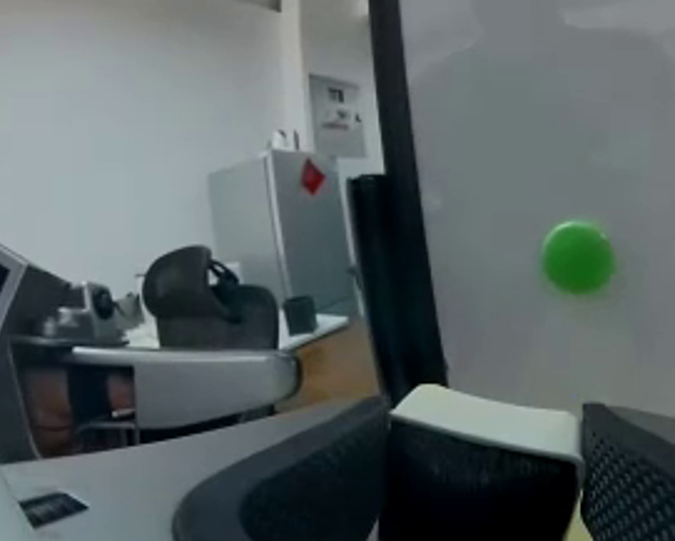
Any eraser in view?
Yes
